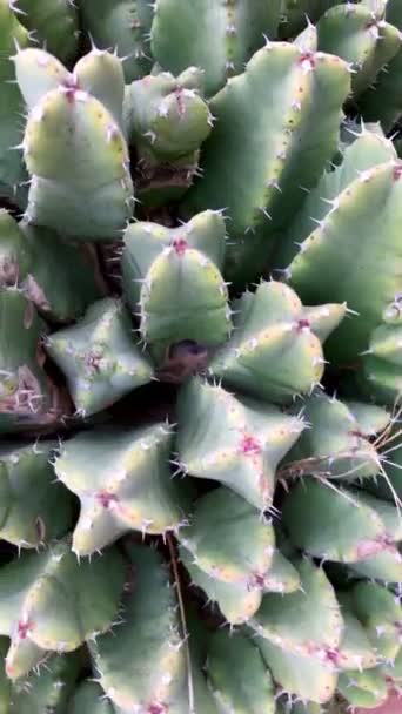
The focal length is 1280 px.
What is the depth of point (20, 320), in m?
0.507
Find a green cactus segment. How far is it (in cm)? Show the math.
Pixel: (269, 146)
Opposite edges: (229, 277), (302, 52)
Apparent size = √((302 − 229)² + (277 − 52)²) = 237 px
Actual size ≈ 10.0 cm
Distance from the camera = focal length × actual size ÷ apparent size = 1280 × 10.0 ÷ 237 = 54.0 cm
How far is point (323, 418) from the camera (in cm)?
53.3
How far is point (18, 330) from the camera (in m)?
0.506
